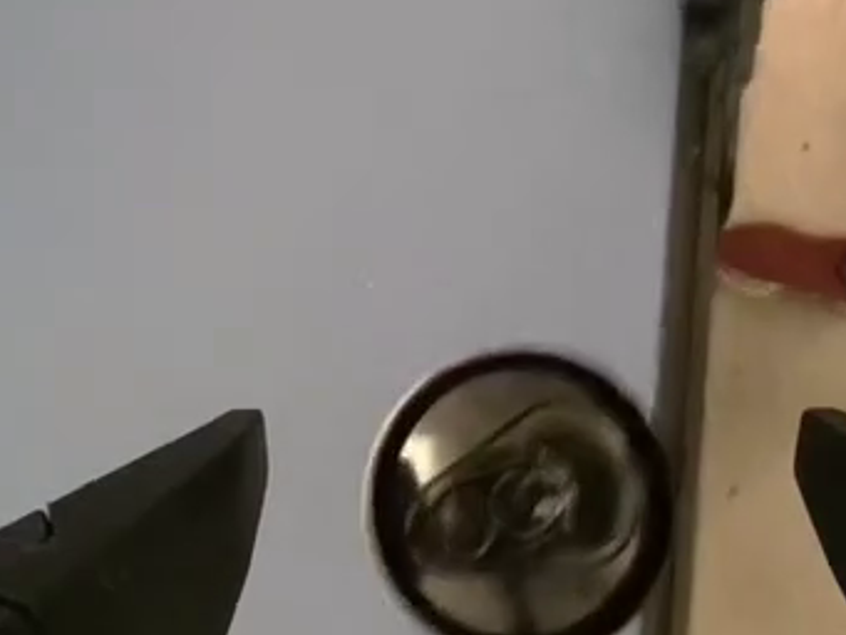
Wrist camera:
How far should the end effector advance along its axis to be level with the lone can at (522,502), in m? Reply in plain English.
Along the gripper's pointing direction, the lone can at (522,502) lies ahead of the fingertips by 0.029 m.
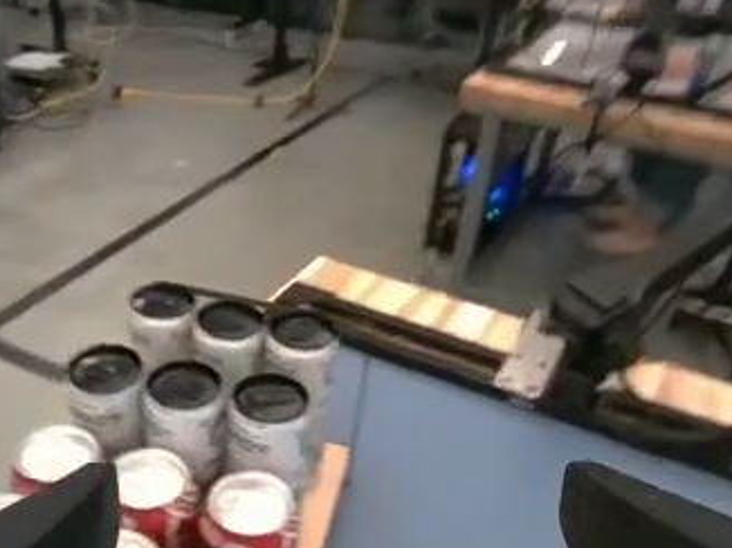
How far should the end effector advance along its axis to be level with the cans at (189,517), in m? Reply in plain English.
Along the gripper's pointing direction, the cans at (189,517) lies ahead of the fingertips by 0.316 m.
